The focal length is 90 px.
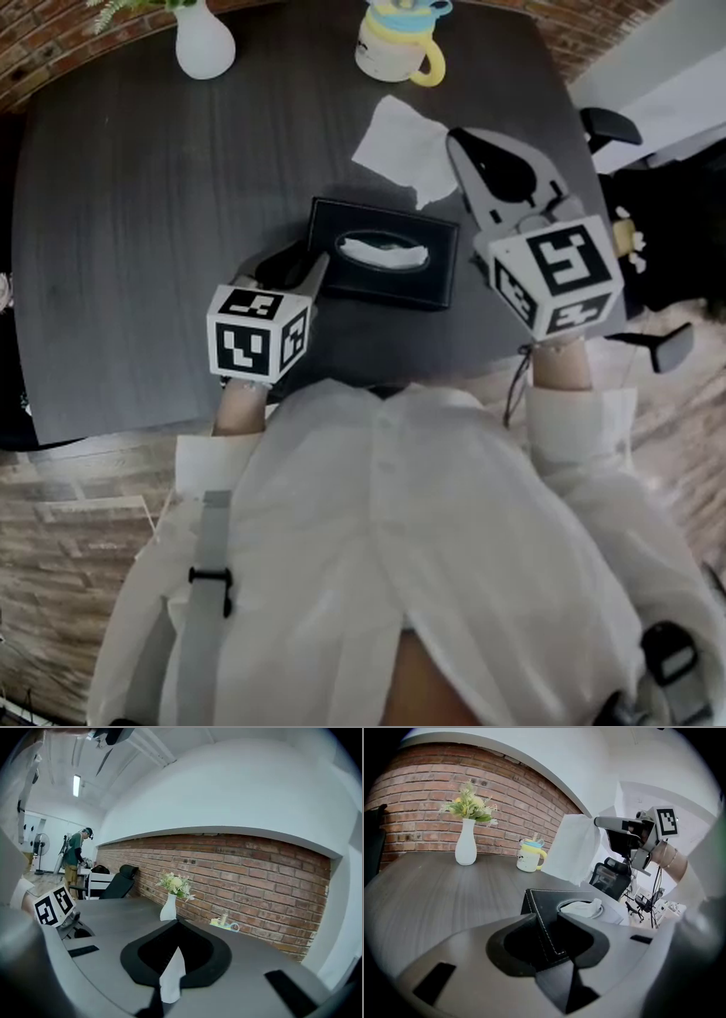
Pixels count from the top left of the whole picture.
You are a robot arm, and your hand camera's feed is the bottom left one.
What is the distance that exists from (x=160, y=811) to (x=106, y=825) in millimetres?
2598

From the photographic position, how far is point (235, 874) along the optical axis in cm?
54.1

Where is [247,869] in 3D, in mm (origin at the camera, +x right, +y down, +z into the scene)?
(425, -26, 505)

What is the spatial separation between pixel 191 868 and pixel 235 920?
0.48 meters

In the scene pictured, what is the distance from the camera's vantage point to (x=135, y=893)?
1.05 meters

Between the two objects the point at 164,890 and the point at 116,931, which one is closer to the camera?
the point at 116,931

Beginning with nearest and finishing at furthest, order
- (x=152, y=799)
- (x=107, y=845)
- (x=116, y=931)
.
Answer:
(x=116, y=931) < (x=152, y=799) < (x=107, y=845)

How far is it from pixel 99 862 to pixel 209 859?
326.1 cm

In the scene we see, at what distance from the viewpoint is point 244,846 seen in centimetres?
52.6

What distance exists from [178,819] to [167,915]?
2.314 feet

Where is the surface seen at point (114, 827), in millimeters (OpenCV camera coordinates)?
(-1417, -974, 1575)

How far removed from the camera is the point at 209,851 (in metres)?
0.65

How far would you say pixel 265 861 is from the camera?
1.464ft

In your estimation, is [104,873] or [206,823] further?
[104,873]

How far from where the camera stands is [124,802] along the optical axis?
157.7cm

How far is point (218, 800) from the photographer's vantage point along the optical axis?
0.51m

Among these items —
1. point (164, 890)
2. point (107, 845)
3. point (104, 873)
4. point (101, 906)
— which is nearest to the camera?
point (101, 906)

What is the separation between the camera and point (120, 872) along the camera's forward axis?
1.06 metres

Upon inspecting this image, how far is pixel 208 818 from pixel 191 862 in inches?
13.67

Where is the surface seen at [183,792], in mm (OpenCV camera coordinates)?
(18, -761, 690)

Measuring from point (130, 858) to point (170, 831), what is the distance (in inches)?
30.86

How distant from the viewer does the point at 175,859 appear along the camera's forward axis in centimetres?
80.2

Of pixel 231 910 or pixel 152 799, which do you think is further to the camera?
pixel 152 799
